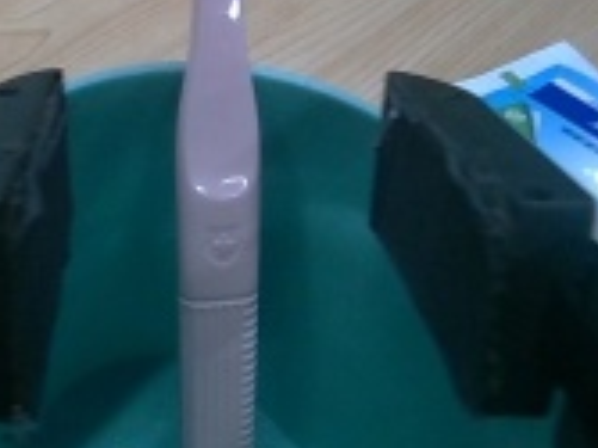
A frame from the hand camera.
The distance of the spot at (227, 331) from the teal cup seen at (349, 378) is about 6 centimetres.
The distance from the camera to the spot at (94, 16) is 25 centimetres.
The teal cup seen at (349, 378) appears at a camera distance of 16 centimetres.
The camera's distance to the spot at (155, 381) comes out to 18 centimetres.
The spot at (227, 331) has a depth from the camera of 10 centimetres.
